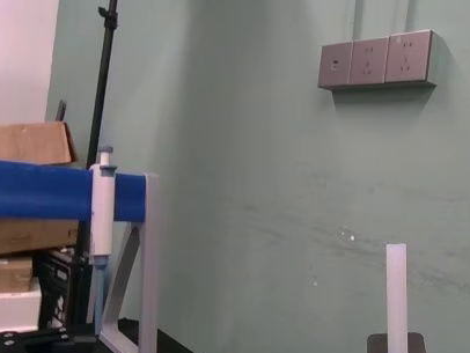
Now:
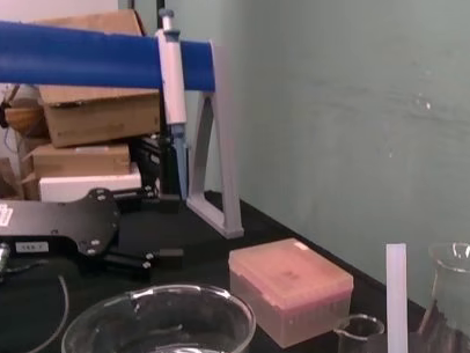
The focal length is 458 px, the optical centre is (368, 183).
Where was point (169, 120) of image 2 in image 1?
[93, 252]
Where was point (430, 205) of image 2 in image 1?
[352, 335]
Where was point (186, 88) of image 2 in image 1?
[115, 219]
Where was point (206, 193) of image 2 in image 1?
[120, 322]
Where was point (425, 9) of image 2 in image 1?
[351, 151]
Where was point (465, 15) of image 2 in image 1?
[386, 160]
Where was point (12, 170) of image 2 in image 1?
out of view
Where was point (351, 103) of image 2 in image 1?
[279, 230]
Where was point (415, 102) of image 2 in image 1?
[340, 233]
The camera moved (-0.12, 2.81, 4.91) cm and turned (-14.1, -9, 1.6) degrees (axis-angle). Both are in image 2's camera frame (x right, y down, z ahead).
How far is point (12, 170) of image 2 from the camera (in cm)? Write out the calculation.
In image 1: out of view, so can't triangulate
Depth ~ 207.8 cm
